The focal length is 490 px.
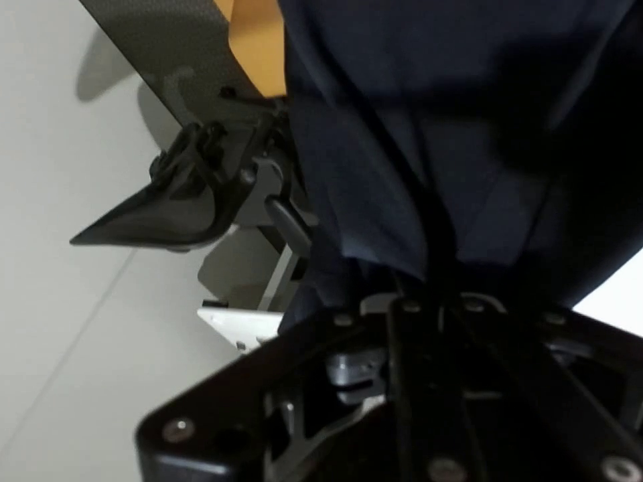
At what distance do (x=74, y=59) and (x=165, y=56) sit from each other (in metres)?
0.32

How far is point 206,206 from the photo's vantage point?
1.36 meters

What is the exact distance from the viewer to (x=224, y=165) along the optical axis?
5.012ft

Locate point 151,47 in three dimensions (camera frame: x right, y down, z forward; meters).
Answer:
(-0.655, -0.746, 1.901)

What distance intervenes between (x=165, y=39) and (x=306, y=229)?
93.6 cm

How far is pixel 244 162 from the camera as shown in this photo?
1.49 meters

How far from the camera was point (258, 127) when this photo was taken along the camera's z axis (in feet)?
5.16

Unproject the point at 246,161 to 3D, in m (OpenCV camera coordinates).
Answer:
(-0.226, -0.241, 1.493)

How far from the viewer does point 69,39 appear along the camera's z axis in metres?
1.82

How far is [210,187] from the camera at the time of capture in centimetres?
140.7

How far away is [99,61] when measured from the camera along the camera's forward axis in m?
1.91

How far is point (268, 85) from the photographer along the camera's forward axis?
94.0cm

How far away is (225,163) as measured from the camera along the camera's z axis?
1533mm

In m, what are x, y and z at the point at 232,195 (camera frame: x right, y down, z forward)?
(-0.257, -0.132, 1.417)
